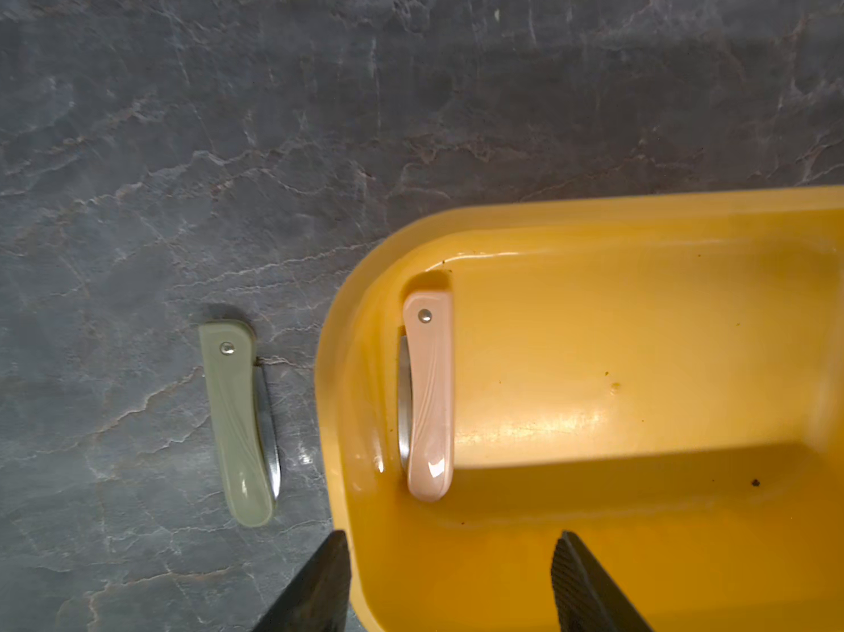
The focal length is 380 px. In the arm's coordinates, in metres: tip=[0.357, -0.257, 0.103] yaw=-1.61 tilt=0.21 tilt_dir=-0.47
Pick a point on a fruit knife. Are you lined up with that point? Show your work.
Fruit knife: pixel (428, 401)
Where the gripper would land: (428, 405)
Error right in the picture ≈ 0.000 m
Error up in the picture ≈ 0.001 m
Picture right, in the arm's axes = (cos(yaw), sin(yaw)) = (cos(-1.61), sin(-1.61)) = (-0.039, -0.999)
Picture up, in the arm's axes = (-sin(yaw), cos(yaw)) = (0.999, -0.039)
Move = error right · picture right + error up · picture up = 0.000 · (-0.039, -0.999) + 0.001 · (0.999, -0.039) = (0.001, 0.000) m
Goal = tip + move = (0.357, -0.257) + (0.001, 0.000) = (0.358, -0.257) m
Length of the move = √(0.001² + 0.000²) = 0.001 m
Lined up (within 0.02 m)? 0.001 < 0.02, so yes
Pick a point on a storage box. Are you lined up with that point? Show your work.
Storage box: pixel (482, 590)
Where the gripper would land: (428, 405)
Error right in the picture ≈ 0.020 m
Error up in the picture ≈ -0.064 m
Picture right, in the arm's axes = (cos(yaw), sin(yaw)) = (cos(-1.61), sin(-1.61)) = (-0.039, -0.999)
Picture up, in the arm's axes = (-sin(yaw), cos(yaw)) = (0.999, -0.039)
Move = error right · picture right + error up · picture up = 0.020 · (-0.039, -0.999) + (-0.064) · (0.999, -0.039) = (-0.065, -0.017) m
Goal = tip + move = (0.357, -0.257) + (-0.065, -0.017) = (0.292, -0.274) m
Length of the move = √((-0.065)² + (-0.017)²) = 0.067 m
Lined up (within 0.02 m)? 0.067 ≥ 0.02, so no
